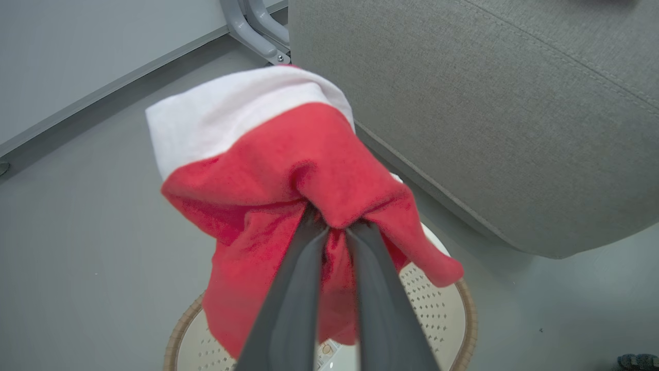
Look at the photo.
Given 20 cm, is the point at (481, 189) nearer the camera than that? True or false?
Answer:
false
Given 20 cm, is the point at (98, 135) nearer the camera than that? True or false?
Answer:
false
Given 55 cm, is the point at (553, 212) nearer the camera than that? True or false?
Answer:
true
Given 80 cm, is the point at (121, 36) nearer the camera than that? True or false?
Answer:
true
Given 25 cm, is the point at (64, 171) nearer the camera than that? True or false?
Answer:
false
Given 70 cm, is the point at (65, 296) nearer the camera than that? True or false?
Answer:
true
